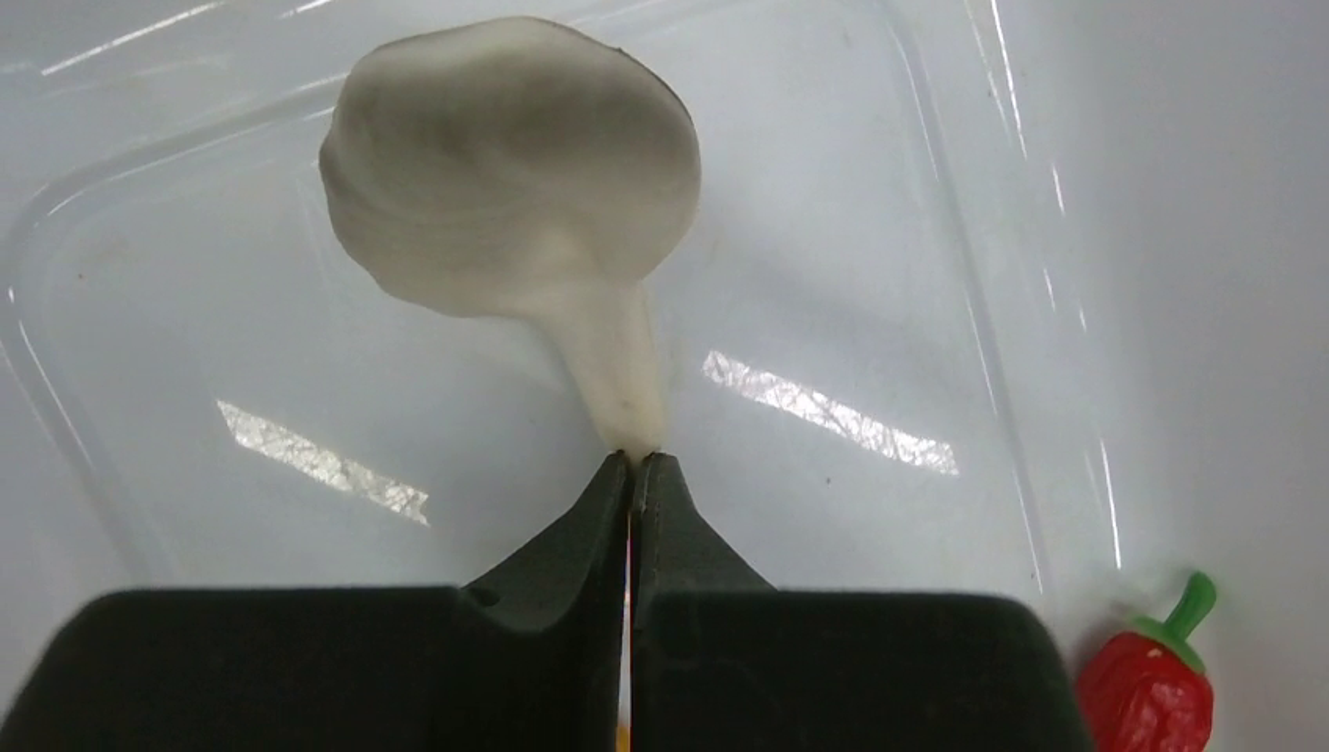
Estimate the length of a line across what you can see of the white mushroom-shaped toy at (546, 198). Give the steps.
Actual size ~ 5.8 cm
Opposite edges: (465, 315), (640, 64)
Size in the image = sqrt((640 - 465)**2 + (315 - 64)**2) = 306 px
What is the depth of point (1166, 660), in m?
0.17
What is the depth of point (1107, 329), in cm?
16.8
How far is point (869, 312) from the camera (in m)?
0.16
